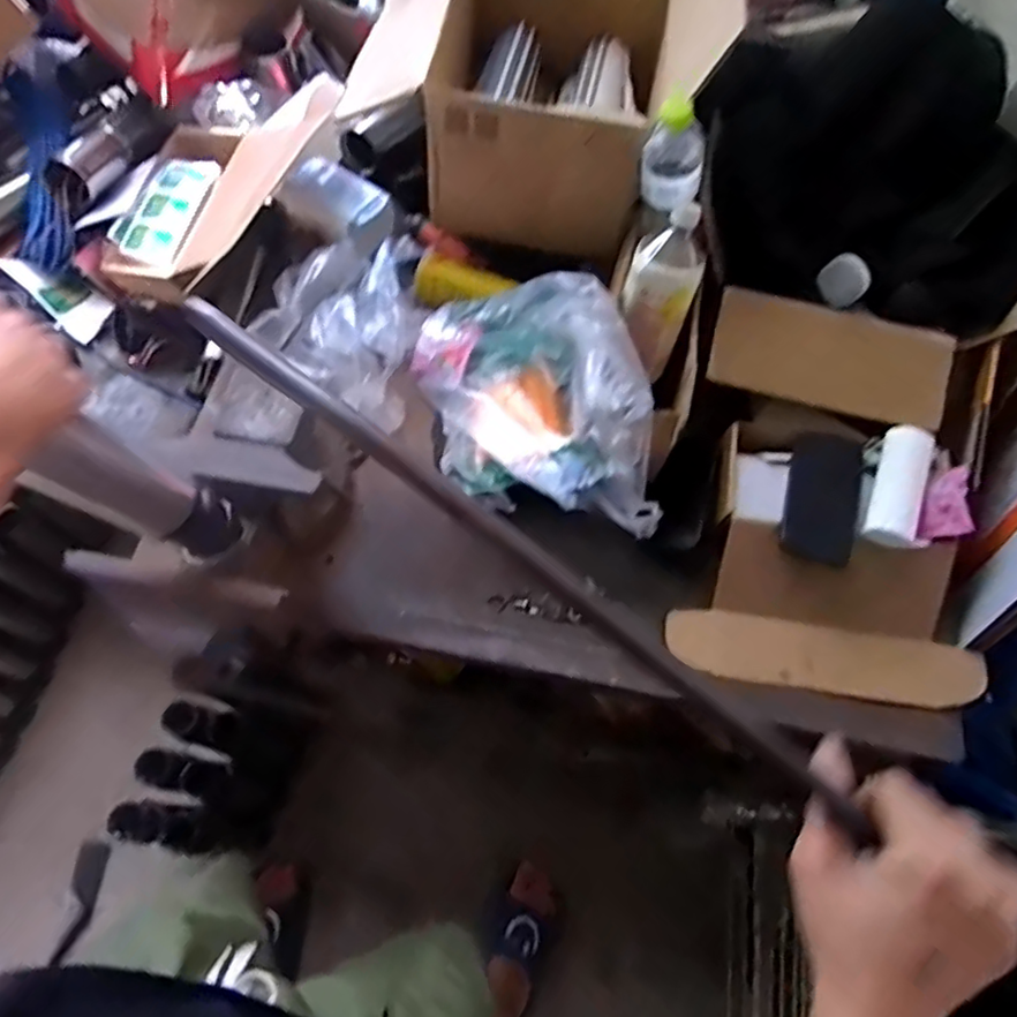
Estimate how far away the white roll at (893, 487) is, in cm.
78.6
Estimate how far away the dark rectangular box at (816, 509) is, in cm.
80.1
